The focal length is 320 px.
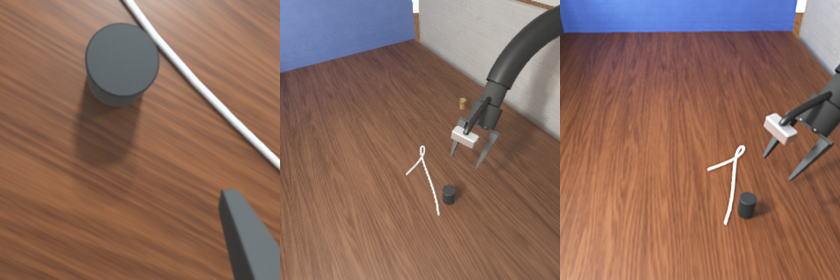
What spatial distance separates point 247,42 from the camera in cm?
20.6

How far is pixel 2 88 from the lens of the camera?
186 mm

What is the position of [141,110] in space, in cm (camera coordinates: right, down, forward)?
(0.1, -1.8, 19.7)

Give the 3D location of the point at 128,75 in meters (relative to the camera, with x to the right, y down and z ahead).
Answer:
(-0.005, -0.030, 0.150)

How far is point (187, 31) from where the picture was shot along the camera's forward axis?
201 millimetres

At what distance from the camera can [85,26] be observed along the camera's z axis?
19.2 cm

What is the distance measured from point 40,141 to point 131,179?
0.058m

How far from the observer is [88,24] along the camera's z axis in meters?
0.192

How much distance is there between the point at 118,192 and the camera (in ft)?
0.641

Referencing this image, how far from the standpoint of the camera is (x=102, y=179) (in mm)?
194

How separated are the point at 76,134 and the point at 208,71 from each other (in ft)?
0.299

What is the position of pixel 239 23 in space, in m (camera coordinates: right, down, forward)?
(0.064, -0.075, 0.205)

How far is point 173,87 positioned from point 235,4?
67 millimetres

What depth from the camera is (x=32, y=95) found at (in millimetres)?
188

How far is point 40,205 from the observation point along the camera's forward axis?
18.9 cm
